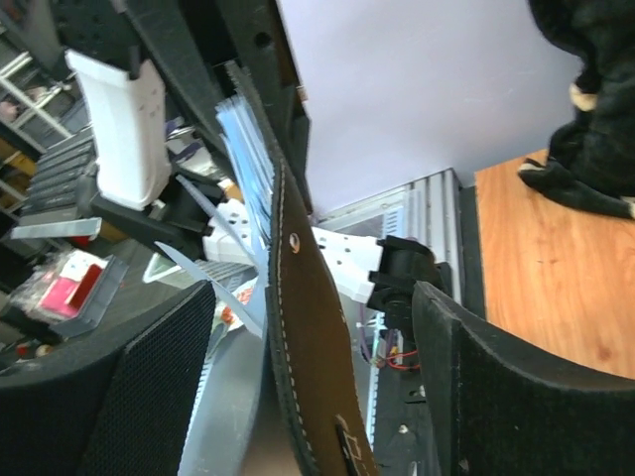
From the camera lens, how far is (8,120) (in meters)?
3.800

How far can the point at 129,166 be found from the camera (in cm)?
41.2

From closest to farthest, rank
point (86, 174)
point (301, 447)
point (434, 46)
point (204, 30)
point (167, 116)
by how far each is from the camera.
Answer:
point (301, 447) < point (204, 30) < point (167, 116) < point (86, 174) < point (434, 46)

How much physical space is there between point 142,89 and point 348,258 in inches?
10.24

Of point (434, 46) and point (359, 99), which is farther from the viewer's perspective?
point (359, 99)

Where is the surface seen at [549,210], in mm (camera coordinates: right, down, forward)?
(317, -37, 571)

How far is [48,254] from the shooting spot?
3801 mm

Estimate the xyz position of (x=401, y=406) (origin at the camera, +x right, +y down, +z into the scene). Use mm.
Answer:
(102, 204, 514)

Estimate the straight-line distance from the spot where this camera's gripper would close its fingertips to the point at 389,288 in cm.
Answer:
31.7

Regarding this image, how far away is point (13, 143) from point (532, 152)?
4530mm

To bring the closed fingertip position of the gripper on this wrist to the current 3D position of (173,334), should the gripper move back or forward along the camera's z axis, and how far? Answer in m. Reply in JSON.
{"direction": "back", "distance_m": 0.040}

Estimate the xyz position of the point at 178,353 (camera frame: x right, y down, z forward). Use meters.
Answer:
(-0.037, 0.030, 0.114)

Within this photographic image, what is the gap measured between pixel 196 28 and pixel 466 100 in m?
0.541

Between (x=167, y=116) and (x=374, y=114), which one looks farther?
(x=374, y=114)

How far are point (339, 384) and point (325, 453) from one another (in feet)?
0.098

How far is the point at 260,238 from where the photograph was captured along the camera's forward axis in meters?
0.140

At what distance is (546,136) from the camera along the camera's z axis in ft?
2.161

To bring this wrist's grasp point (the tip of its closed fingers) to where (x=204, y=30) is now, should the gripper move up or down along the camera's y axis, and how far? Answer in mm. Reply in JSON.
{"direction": "up", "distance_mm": 119}

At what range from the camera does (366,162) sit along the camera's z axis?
77.3 centimetres

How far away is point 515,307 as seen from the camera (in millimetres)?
511

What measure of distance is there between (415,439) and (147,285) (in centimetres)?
307.2

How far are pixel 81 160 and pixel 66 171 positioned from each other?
0.207ft

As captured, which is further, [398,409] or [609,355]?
[398,409]

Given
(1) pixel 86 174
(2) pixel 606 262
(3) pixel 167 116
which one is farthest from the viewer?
(1) pixel 86 174

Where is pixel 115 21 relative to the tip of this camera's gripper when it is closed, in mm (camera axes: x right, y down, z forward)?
(-131, -161, 132)

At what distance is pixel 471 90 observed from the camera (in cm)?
63.2

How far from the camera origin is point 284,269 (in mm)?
121
